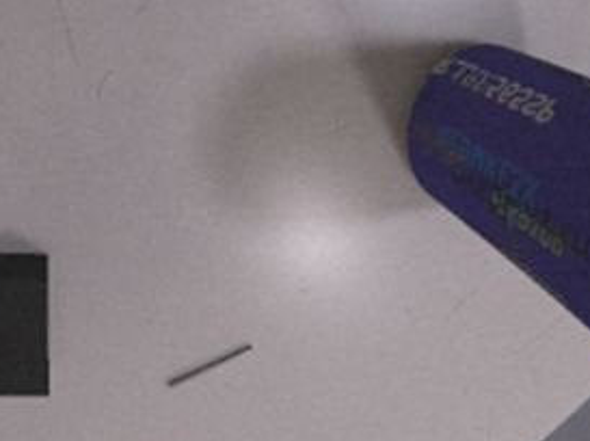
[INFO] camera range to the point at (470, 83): 20.8 cm
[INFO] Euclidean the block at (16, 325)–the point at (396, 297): 15.5 cm
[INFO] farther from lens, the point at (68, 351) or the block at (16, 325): the point at (68, 351)
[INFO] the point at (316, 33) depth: 21.1 cm
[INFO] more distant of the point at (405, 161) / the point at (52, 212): the point at (405, 161)
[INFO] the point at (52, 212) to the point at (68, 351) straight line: 5.8 cm
